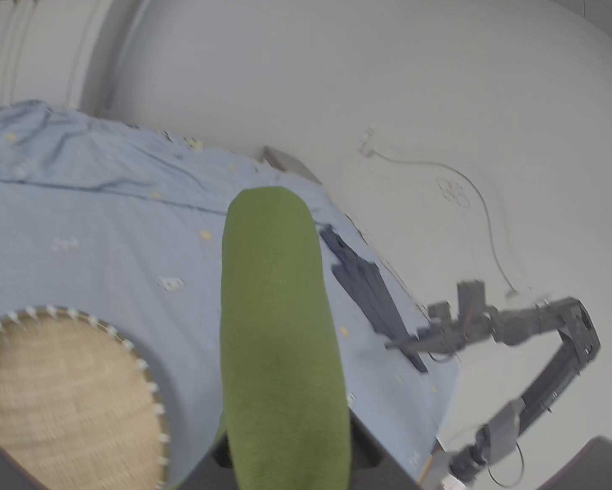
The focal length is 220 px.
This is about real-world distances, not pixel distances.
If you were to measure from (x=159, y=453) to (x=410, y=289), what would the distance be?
1.250 metres

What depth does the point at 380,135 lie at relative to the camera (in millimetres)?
1357

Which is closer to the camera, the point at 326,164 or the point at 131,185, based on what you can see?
the point at 131,185

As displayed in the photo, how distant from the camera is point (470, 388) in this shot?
2.646 feet

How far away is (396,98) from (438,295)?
1268 mm

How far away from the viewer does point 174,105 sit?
3.811ft

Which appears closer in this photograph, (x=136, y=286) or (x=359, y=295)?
(x=136, y=286)

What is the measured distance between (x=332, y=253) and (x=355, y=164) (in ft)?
2.813

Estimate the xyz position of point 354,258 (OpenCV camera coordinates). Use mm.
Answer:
(209, 56, 927)

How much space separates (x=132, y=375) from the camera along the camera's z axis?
18.5 cm

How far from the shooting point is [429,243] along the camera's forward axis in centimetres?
109.4

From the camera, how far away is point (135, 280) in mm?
331

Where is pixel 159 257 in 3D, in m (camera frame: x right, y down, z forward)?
(-0.306, 0.018, 0.402)

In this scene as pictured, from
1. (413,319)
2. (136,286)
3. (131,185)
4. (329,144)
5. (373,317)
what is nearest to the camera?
(136,286)

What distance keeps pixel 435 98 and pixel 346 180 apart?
787mm

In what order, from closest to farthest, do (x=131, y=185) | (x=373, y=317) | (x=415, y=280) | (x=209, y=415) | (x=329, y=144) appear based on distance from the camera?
(x=209, y=415) < (x=131, y=185) < (x=373, y=317) < (x=415, y=280) < (x=329, y=144)

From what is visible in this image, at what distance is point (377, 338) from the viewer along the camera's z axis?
2.117ft

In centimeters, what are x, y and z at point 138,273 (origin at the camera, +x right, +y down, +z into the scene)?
(-31.6, 4.5, 34.5)

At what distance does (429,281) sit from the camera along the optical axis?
107.4 centimetres

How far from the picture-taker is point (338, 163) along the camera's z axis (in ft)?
5.196

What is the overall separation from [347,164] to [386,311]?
110.0 centimetres

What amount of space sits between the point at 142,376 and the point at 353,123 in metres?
1.783

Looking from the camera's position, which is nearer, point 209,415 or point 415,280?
point 209,415
